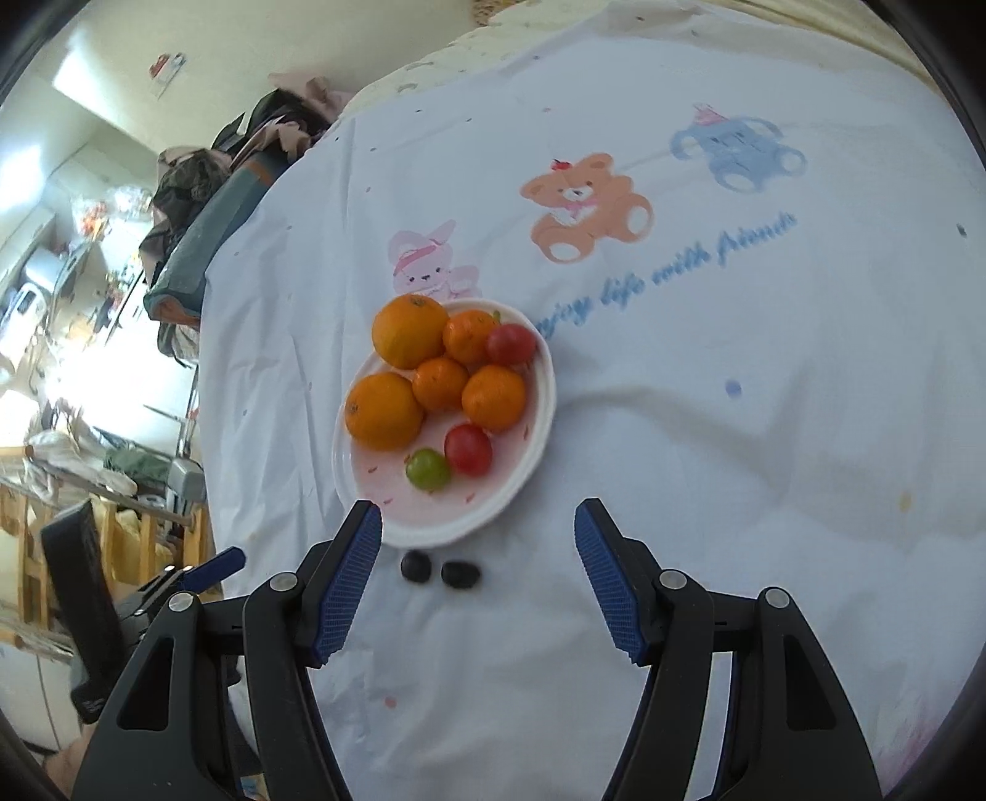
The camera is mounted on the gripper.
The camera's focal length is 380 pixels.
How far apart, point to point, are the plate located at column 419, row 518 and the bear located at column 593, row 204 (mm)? Approximately 286 mm.
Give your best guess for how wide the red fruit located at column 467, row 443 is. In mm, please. Best guess: 33 mm.
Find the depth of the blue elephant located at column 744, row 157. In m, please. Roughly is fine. Close to 0.21 m.
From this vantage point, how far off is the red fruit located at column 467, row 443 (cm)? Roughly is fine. The camera is 25 cm from the red fruit located at column 467, row 443.
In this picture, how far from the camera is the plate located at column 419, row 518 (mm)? I'd estimate 261 mm.
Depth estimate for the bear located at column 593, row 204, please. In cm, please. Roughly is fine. That's 28 cm.
